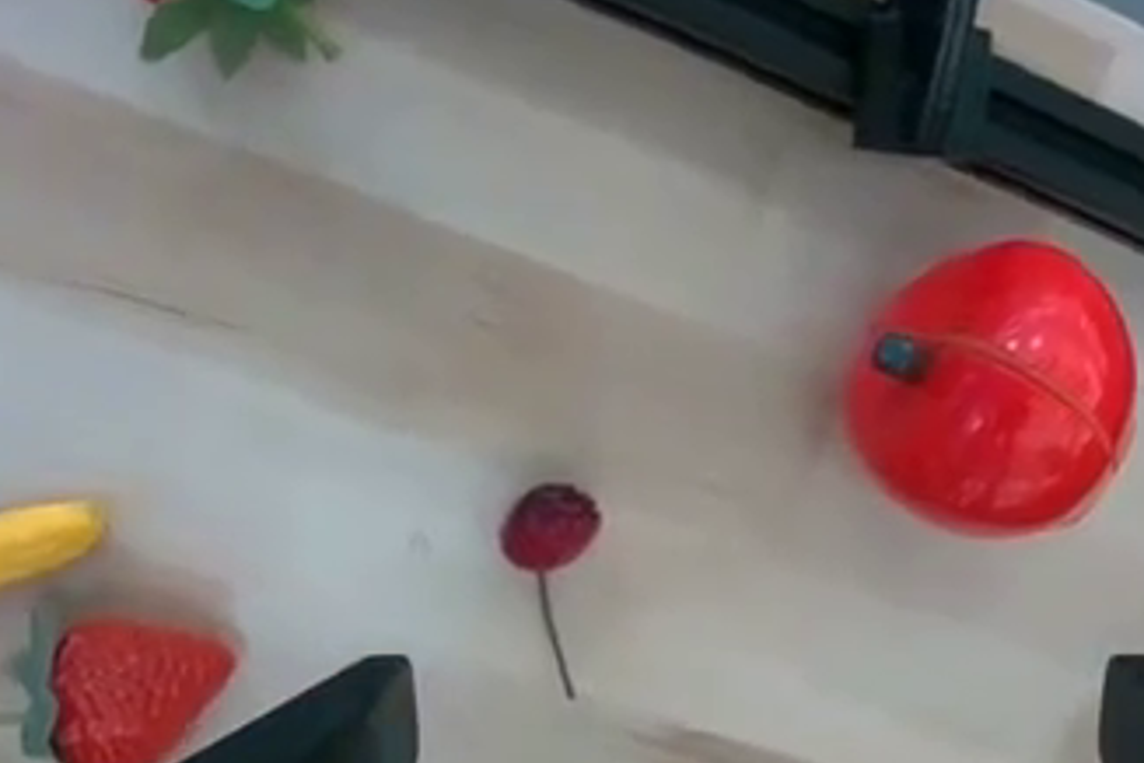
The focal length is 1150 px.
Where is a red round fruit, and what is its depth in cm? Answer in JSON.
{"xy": [995, 379], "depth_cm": 21.4}
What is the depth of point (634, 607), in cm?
26.1
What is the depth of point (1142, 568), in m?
0.28
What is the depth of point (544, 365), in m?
0.25
